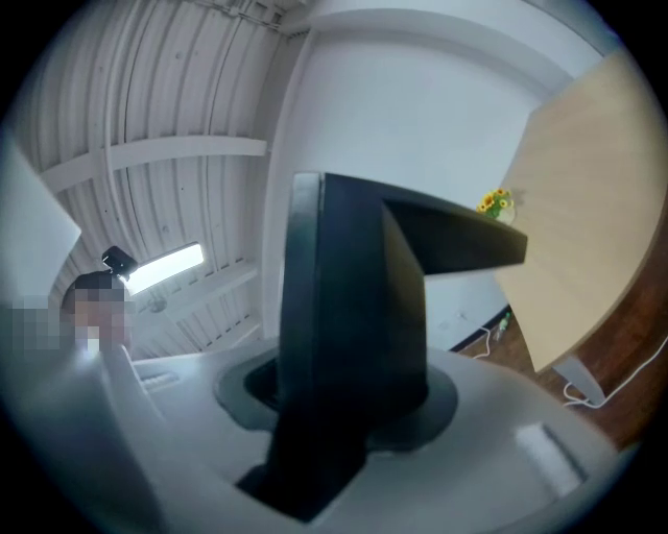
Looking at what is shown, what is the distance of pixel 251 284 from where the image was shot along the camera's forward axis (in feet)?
8.294

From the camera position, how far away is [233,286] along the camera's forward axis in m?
1.904

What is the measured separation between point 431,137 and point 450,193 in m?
0.370

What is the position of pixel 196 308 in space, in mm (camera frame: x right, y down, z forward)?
(-1682, 533, 1508)

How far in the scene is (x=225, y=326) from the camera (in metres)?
2.603

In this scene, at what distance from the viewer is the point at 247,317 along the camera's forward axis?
122.35 inches

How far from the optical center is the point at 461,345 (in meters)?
1.181

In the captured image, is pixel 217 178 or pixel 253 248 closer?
pixel 217 178

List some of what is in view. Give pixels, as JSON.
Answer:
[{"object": "telephone", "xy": [357, 346]}]

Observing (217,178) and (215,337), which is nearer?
(217,178)

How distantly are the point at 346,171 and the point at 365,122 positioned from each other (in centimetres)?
38.2

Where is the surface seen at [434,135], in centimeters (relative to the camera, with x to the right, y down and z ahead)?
(59.8, -78.2, 69.6)

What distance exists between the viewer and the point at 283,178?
1402mm

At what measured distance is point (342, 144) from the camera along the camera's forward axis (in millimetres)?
1005

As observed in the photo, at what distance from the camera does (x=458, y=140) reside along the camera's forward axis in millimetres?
637

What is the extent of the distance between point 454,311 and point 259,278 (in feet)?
8.053

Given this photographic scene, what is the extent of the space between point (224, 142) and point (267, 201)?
709mm

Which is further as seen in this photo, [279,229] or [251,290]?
[251,290]
